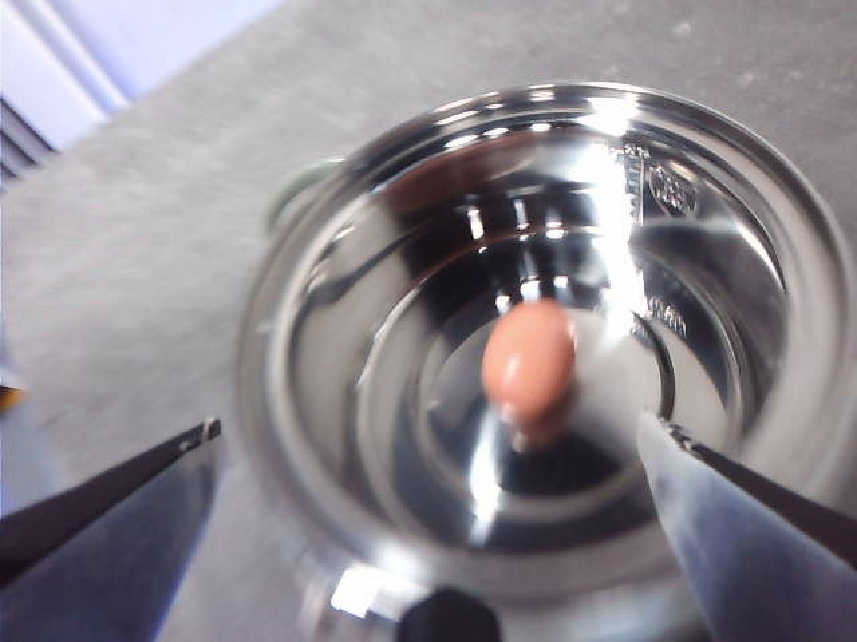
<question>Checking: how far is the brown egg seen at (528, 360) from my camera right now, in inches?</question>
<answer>10.8</answer>
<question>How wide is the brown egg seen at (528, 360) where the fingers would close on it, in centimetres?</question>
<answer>4.2</answer>
